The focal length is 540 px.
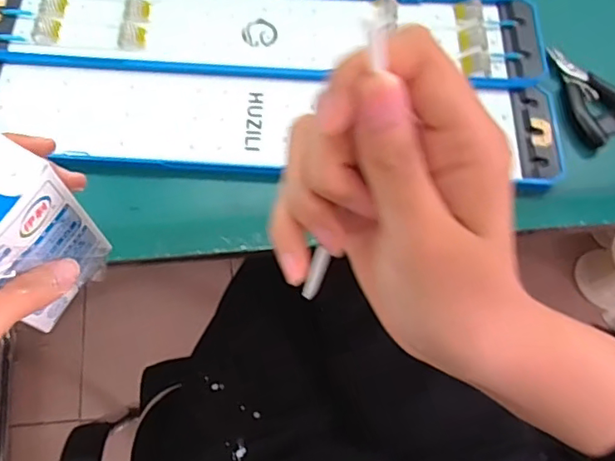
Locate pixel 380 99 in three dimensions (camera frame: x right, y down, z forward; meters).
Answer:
(0.023, -0.042, 0.176)

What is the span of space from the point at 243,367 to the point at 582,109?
1.170ft

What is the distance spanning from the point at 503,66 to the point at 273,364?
314mm

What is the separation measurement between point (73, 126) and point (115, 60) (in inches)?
2.74

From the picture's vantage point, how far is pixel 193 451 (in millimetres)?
480

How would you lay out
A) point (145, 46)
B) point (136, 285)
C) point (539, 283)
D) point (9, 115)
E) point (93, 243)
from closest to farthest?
point (93, 243) → point (9, 115) → point (145, 46) → point (136, 285) → point (539, 283)

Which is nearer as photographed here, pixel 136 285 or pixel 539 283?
pixel 136 285

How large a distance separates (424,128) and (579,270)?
1.222 metres

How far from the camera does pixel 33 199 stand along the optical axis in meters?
0.231

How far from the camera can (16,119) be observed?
39.1 centimetres

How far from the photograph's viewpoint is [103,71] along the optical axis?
1.380 ft

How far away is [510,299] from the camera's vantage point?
0.646 feet

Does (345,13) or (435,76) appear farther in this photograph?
(345,13)

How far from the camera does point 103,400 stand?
1000 millimetres

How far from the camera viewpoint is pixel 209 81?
16.50 inches

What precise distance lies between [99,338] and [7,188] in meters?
0.901

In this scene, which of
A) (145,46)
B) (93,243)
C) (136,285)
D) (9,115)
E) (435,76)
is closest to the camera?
(435,76)

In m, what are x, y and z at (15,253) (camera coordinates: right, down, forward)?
(-0.134, 0.011, 0.239)

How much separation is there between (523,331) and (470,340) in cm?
2.1

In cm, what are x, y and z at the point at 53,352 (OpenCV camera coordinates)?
(-50.9, 24.4, 104.8)

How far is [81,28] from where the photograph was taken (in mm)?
435

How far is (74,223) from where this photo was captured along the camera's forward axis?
27.2cm

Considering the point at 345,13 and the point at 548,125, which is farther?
the point at 345,13
